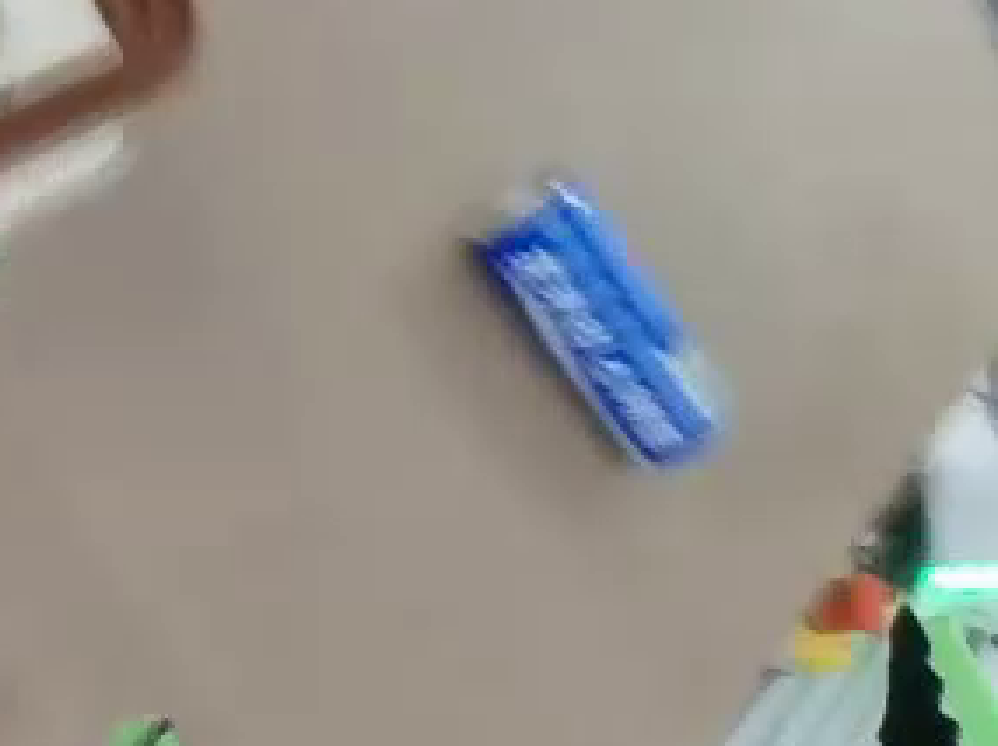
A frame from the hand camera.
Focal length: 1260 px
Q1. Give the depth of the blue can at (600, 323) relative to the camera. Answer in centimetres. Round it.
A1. 55

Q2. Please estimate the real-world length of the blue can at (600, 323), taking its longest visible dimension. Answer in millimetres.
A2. 134

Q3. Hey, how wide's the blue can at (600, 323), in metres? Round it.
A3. 0.05

